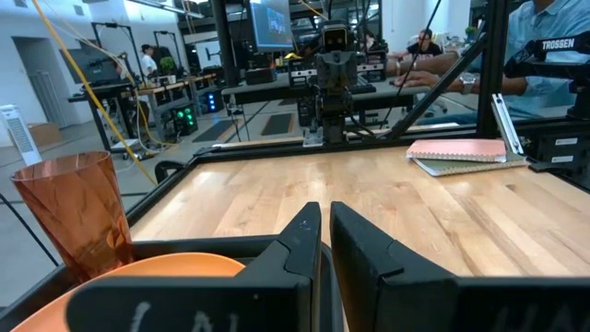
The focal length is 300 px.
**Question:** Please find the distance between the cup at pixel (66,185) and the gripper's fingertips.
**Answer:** roughly 0.317 m

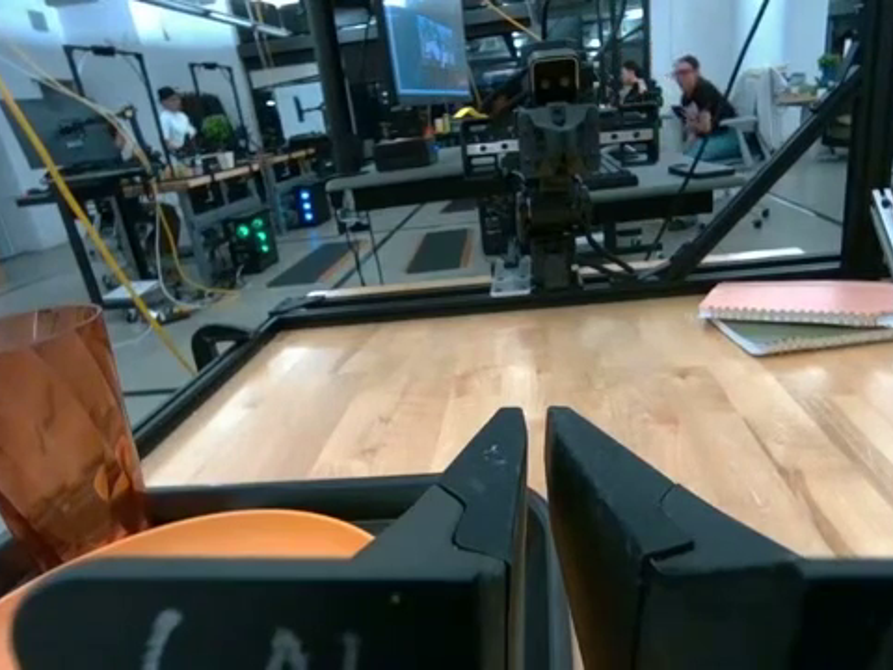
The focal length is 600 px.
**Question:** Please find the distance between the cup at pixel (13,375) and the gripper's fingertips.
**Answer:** roughly 0.317 m

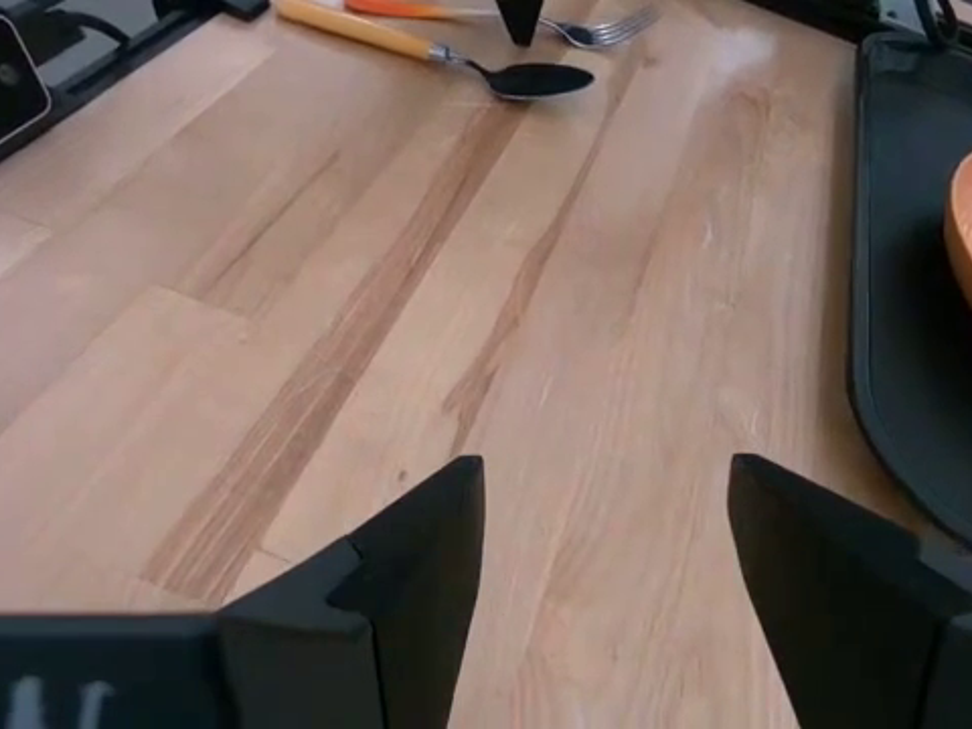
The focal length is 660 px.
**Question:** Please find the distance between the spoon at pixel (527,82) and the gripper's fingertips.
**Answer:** roughly 0.314 m

